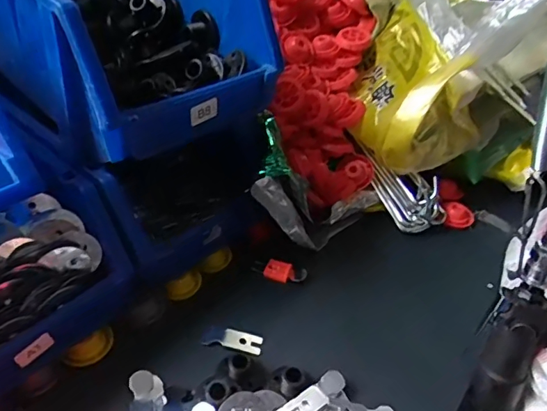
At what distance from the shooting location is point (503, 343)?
412 mm

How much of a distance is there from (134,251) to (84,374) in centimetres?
12.1

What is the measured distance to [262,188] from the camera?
0.51 meters

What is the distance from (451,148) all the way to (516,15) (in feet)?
0.57

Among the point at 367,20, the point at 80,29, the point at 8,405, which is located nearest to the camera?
the point at 80,29

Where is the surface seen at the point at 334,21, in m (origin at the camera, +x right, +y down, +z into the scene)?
(0.089, -0.269, 0.699)

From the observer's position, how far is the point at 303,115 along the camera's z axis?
0.63 m

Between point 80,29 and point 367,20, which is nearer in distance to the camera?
point 80,29

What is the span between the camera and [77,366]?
1.428 ft

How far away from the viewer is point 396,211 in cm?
64.2

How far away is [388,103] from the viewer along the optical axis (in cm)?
60.1

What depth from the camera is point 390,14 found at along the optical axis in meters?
0.69

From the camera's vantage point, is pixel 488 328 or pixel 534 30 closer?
pixel 488 328

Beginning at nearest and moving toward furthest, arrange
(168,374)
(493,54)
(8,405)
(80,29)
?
(80,29) → (8,405) → (168,374) → (493,54)

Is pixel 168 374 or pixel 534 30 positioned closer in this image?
pixel 168 374

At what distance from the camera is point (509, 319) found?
0.41 metres

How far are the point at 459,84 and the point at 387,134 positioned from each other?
0.414 ft

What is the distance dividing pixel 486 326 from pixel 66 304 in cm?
37.0

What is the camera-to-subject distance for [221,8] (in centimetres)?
49.0

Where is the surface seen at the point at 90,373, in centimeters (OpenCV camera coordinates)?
(-16.9, 15.5, 44.0)

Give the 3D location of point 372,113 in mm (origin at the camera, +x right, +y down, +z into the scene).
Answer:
(127, -118, 614)

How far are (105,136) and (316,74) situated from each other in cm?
35.7

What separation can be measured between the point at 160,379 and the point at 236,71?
29.8cm
